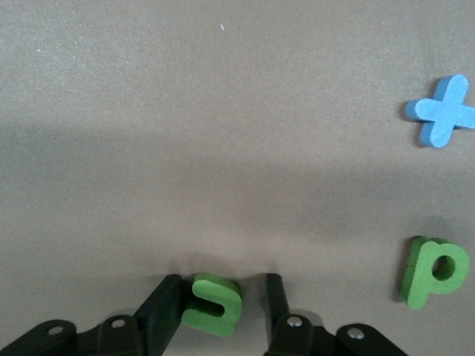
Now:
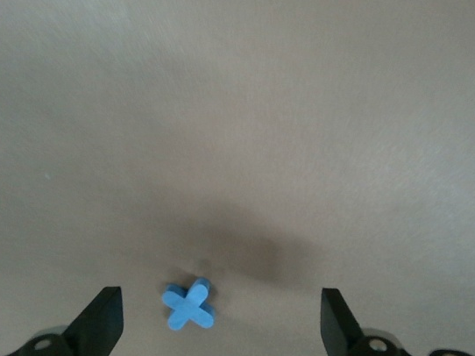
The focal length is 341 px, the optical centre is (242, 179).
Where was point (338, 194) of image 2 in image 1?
out of view
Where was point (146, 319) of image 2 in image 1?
[394, 158]
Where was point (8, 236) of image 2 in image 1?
[197, 124]
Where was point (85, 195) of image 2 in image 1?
[274, 30]
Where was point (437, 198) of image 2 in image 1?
out of view
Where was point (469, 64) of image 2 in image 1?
out of view
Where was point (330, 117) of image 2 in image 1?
out of view
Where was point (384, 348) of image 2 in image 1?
on the gripper
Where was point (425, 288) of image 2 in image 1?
out of view
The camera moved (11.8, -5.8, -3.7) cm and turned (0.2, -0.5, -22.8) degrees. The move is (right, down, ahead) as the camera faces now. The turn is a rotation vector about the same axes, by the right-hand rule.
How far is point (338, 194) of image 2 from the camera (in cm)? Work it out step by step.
Same point in image 1: out of view, so can't triangulate
Depth ≈ 16.9 cm
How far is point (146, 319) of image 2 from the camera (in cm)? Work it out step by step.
Same point in image 1: (394, 158)
Lens distortion: small
Corrected for the turn = (394, 158) rotated by (-0.2, 0.5, 22.8) degrees = (394, 220)
Disparity in x = 394 − 146 = 248 px
Pixels from centre = 394 − 242 = 152 px
Depth = (focal length × move right − pixels from centre × move ahead) ÷ disparity = (341 × 11.8 − 152 × (-3.7)) ÷ 248 = (4023.8 − (-562.4)) ÷ 248 = 4586.2 ÷ 248 = 18.5 cm
